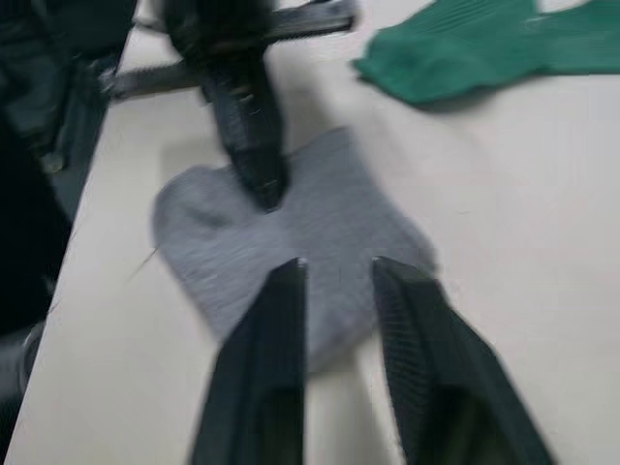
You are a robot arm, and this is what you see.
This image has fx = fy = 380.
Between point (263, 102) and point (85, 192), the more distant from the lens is point (85, 192).
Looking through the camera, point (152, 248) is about 16.8 cm away.
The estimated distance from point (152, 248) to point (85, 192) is 6.5 cm.
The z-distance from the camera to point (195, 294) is 14.6 cm.
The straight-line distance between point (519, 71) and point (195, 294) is 22.2 cm.
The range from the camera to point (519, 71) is 22.3 cm.
